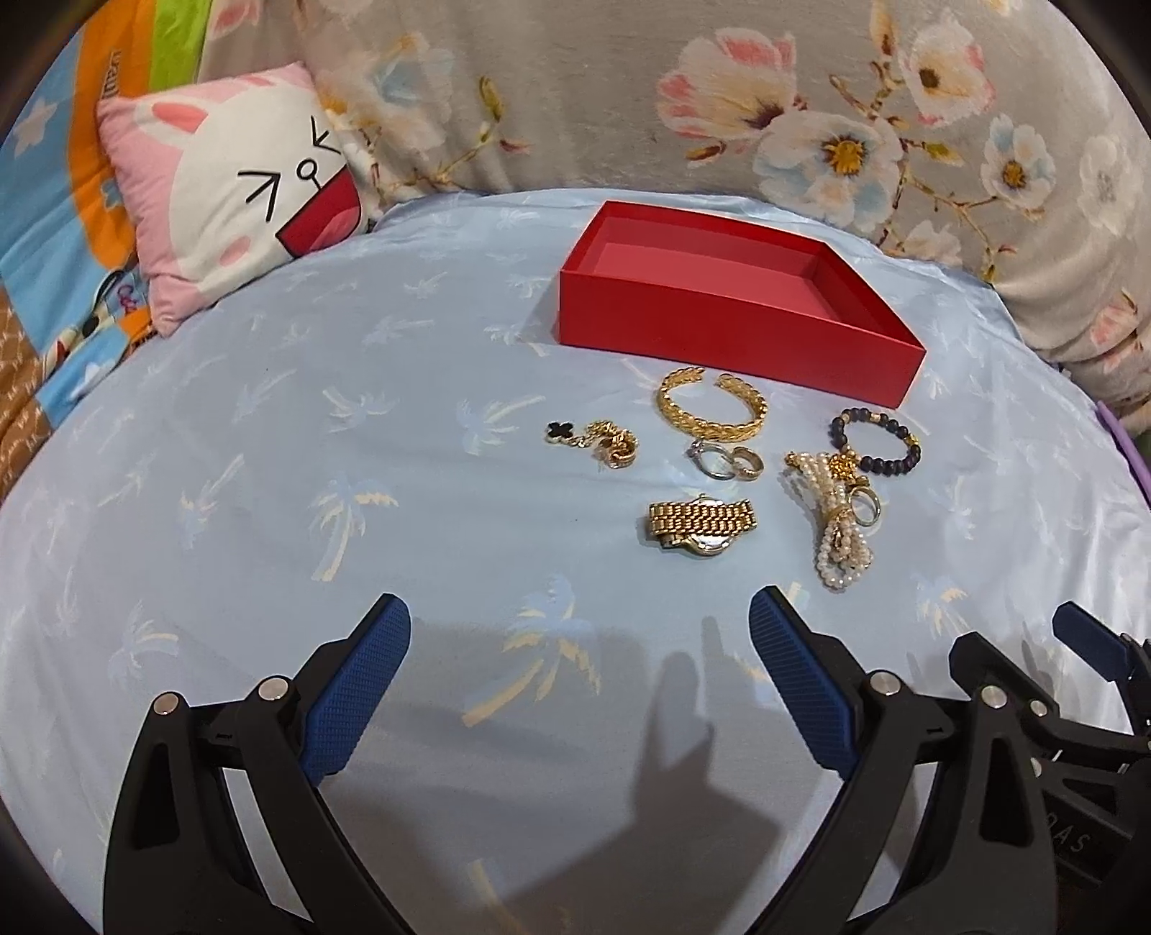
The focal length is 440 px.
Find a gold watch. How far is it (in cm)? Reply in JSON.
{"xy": [701, 526], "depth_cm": 16.0}
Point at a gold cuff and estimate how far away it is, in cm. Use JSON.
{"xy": [711, 413], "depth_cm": 22.6}
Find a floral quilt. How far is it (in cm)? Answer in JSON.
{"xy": [719, 100], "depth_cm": 39.2}
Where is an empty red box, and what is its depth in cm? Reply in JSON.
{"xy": [727, 316], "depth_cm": 22.8}
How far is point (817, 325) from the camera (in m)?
0.216
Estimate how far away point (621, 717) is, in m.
0.118
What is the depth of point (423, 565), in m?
0.152
